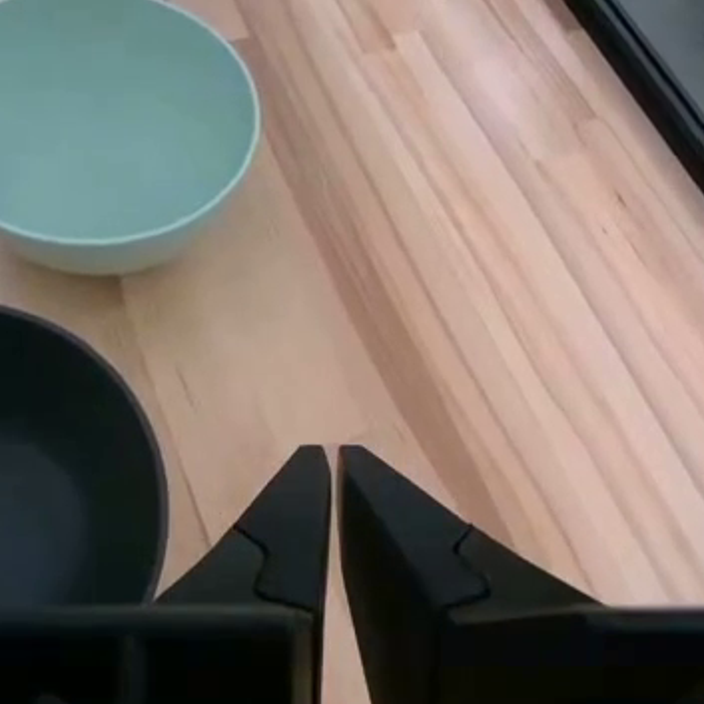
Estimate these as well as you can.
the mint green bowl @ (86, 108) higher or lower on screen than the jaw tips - higher
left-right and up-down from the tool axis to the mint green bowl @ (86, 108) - 114 mm left, 60 mm up
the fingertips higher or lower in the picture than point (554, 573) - higher
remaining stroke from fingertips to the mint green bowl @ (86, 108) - 276 mm
